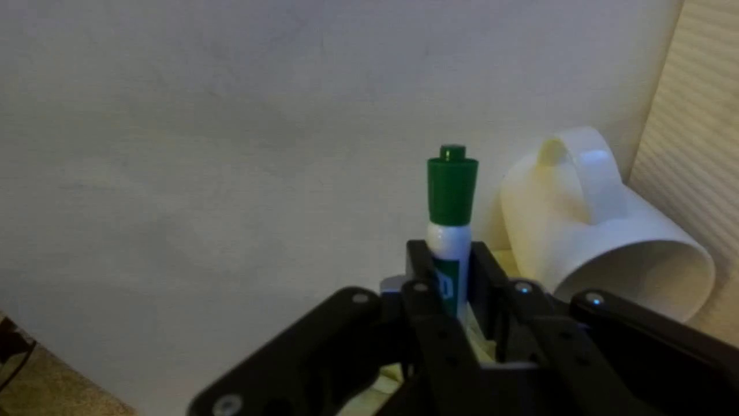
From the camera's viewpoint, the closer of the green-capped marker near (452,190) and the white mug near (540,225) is the green-capped marker.
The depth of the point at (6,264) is 30.4 centimetres.
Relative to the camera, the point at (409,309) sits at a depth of 11.5 centimetres.
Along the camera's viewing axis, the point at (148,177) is 27.0 centimetres out.
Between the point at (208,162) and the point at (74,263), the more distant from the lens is the point at (74,263).
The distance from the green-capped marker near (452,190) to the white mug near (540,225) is 10.2 centimetres.
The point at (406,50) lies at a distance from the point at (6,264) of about 31.6 centimetres.
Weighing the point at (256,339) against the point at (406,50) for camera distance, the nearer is the point at (406,50).
